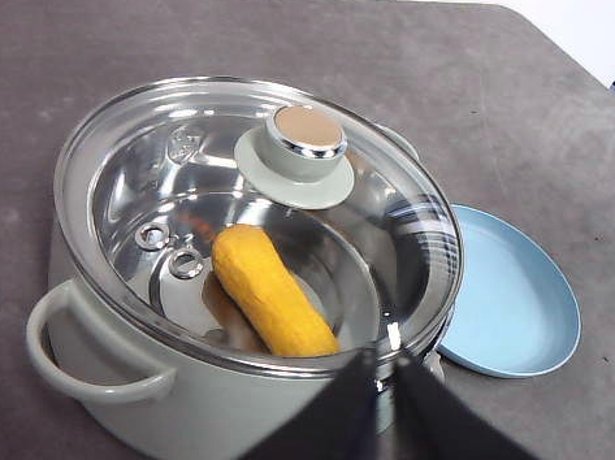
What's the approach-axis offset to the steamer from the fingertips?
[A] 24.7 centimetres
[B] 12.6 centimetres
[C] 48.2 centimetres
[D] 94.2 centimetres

[A]

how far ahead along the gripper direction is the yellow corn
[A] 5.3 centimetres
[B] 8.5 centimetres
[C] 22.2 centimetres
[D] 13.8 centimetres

[C]

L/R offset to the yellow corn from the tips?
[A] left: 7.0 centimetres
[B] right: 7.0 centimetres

[A]

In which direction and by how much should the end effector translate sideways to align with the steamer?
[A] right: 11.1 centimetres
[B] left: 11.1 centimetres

[B]

